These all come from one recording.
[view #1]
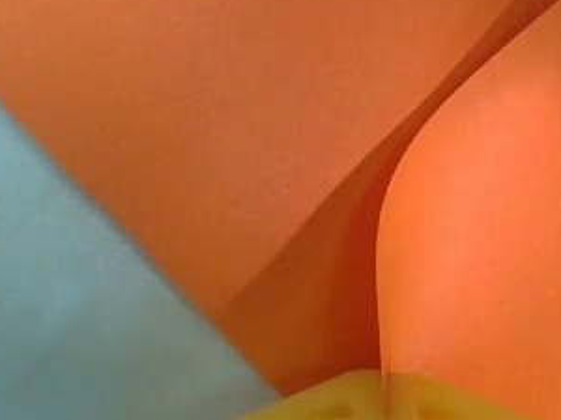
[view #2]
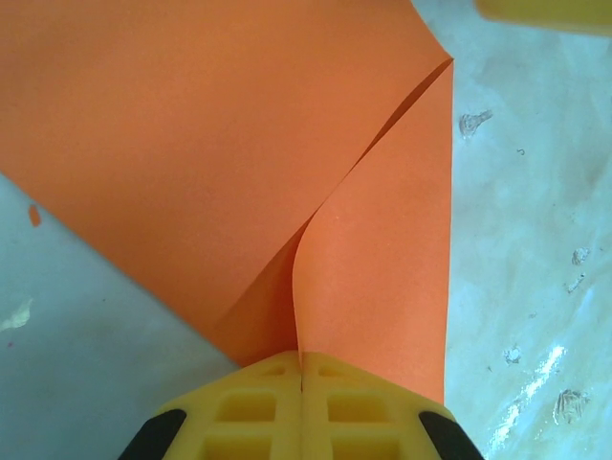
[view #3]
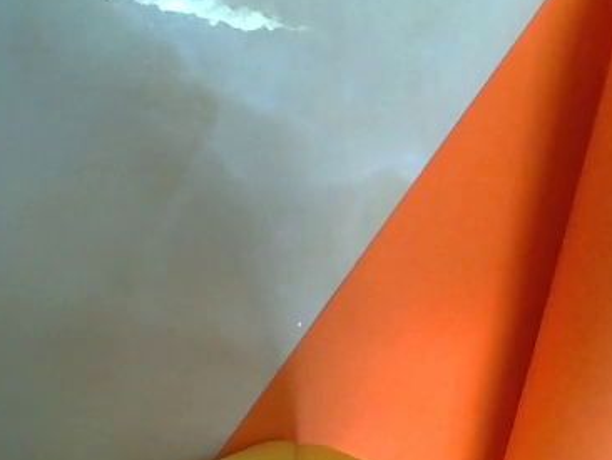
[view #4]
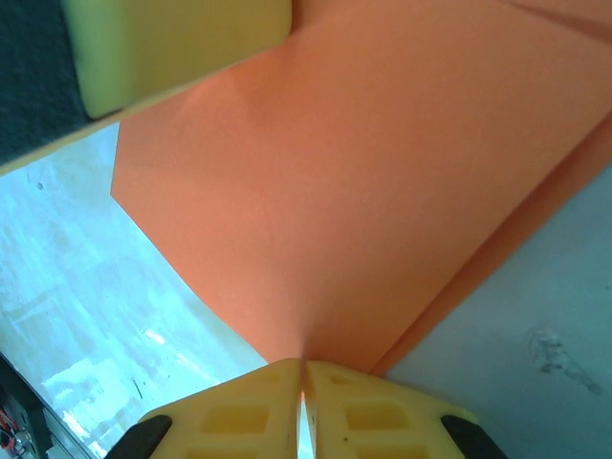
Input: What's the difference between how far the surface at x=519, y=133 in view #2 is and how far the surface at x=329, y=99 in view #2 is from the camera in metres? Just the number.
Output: 0.029
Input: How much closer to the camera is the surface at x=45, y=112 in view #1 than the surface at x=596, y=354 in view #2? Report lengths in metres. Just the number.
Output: 0.066
